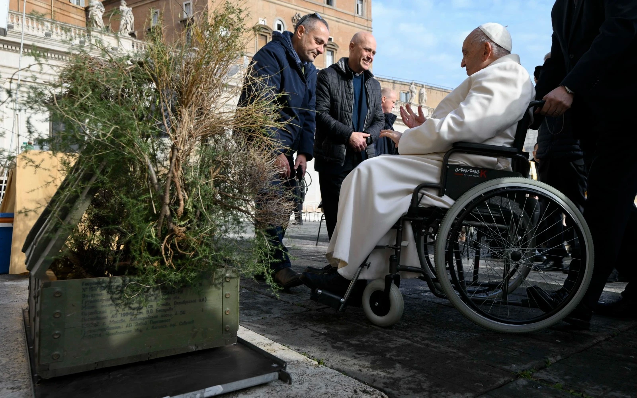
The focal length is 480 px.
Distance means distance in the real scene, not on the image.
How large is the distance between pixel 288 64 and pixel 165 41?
1977 mm

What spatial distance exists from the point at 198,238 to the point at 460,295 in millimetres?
1325

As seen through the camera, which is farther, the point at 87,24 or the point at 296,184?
the point at 296,184

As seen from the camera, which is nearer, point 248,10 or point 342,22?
point 248,10

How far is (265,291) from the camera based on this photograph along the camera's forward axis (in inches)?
128

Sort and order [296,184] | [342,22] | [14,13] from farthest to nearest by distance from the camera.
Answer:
1. [342,22]
2. [14,13]
3. [296,184]

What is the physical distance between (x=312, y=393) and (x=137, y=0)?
39729 mm

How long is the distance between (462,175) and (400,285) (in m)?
1.48

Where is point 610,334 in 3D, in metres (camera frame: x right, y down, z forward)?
(1.43, 0.66, 2.37)

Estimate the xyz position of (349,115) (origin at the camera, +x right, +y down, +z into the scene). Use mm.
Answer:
(264, -718, 4141)

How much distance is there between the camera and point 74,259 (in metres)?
1.91

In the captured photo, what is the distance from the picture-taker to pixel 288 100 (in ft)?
11.4

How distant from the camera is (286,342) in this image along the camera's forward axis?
214cm

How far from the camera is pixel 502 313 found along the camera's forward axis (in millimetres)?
2734

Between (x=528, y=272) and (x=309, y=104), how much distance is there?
2.16 meters

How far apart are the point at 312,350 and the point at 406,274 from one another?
2.24 feet

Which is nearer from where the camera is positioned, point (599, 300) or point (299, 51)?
point (599, 300)

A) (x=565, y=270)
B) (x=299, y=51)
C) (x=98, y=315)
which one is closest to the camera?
(x=98, y=315)

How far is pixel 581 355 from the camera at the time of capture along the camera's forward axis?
6.70 feet

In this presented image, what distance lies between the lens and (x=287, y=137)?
11.8 ft

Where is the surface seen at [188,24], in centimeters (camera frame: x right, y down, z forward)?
(-49, -66, 182)

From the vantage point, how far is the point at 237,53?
6.12 ft

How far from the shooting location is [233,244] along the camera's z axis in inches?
73.7
